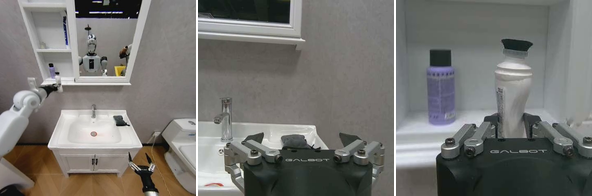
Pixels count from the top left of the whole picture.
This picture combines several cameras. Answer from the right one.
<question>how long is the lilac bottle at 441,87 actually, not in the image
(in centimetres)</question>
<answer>11.9 cm</answer>
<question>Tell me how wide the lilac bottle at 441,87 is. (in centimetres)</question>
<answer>4.3 cm</answer>
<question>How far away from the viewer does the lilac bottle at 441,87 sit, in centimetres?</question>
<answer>32.3 cm</answer>
